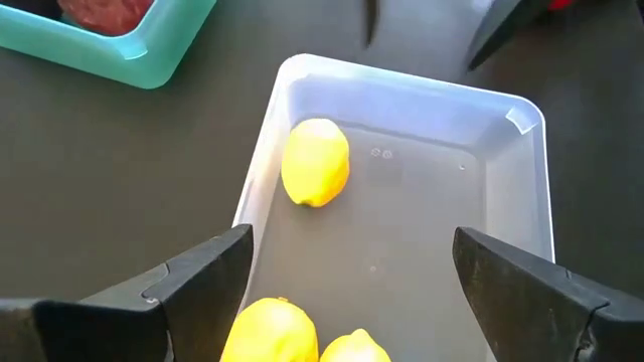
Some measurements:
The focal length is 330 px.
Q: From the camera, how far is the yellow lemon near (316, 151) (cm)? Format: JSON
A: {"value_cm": 22.2}
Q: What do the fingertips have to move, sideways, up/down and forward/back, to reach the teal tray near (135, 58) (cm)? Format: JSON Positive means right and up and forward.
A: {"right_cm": -15.2, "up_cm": 6.1, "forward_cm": 16.1}
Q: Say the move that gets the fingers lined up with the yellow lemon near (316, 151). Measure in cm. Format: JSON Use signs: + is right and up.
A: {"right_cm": -1.6, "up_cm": 0.1}
